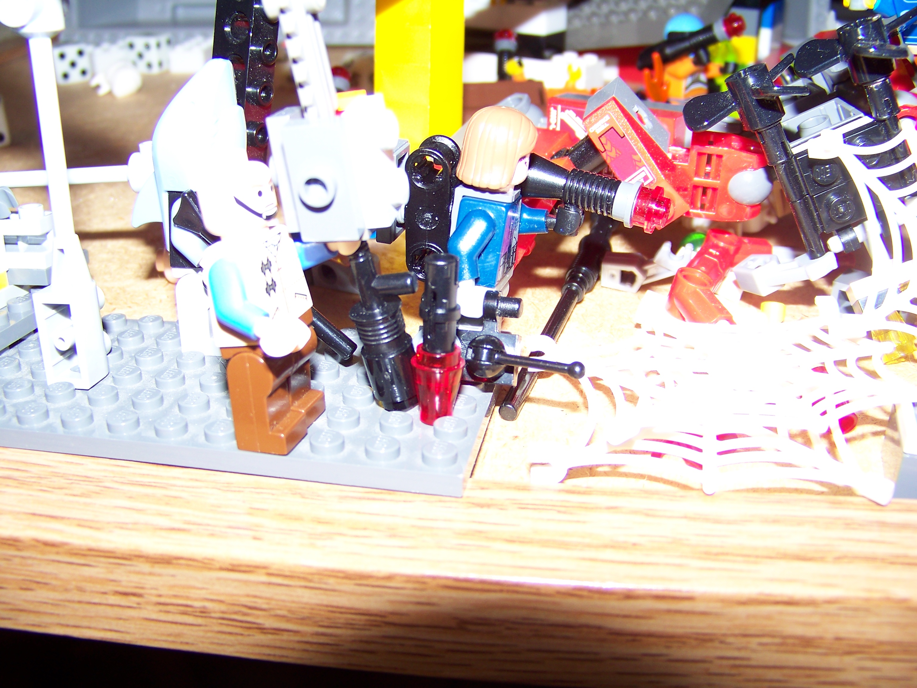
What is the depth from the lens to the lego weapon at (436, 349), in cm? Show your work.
Edges: (431, 254), (440, 417)
Physical size across the line of sight: about 2.4 cm
Size in the image = sqrt((440 - 431)^2 + (417 - 254)^2) = 163 px
Focal length: about 950 px
Distance from the camera = focal length * physical size / size in the image = 950 * 2.4 / 163 = 14.0 cm
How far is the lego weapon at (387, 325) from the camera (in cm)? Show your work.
Edges: (362, 242), (407, 409)
Physical size across the line of sight: about 2.5 cm
Size in the image = sqrt((407 - 362)^2 + (409 - 242)^2) = 173 px
Distance from the camera = focal length * physical size / size in the image = 950 * 2.5 / 173 = 13.7 cm
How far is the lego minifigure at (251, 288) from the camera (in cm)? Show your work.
Edges: (230, 158), (286, 453)
Physical size across the line of sight: about 4.1 cm
Size in the image = sqrt((286 - 230)^2 + (453 - 158)^2) = 300 px
Distance from the camera = focal length * physical size / size in the image = 950 * 4.1 / 300 = 13.0 cm
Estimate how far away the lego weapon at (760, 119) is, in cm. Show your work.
Edges: (735, 73), (817, 258)
Physical size across the line of sight: about 3.7 cm
Size in the image = sqrt((817 - 735)^2 + (258 - 73)^2) = 202 px
Distance from the camera = focal length * physical size / size in the image = 950 * 3.7 / 202 = 17.4 cm
